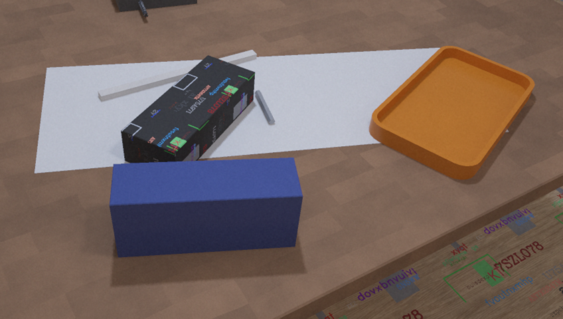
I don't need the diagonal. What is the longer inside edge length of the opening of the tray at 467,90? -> approximately 23 centimetres
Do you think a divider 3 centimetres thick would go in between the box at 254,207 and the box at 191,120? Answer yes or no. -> yes
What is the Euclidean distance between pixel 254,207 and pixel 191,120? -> approximately 16 centimetres
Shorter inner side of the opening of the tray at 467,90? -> approximately 13 centimetres
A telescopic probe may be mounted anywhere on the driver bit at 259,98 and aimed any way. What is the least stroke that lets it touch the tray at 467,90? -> approximately 12 centimetres
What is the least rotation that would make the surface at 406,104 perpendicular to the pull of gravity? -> approximately 0 degrees
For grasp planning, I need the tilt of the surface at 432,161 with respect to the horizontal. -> approximately 90 degrees
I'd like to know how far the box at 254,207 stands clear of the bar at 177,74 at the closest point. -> approximately 20 centimetres
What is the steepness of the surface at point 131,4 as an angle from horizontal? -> approximately 90 degrees
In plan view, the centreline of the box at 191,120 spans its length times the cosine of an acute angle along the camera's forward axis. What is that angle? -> approximately 22 degrees
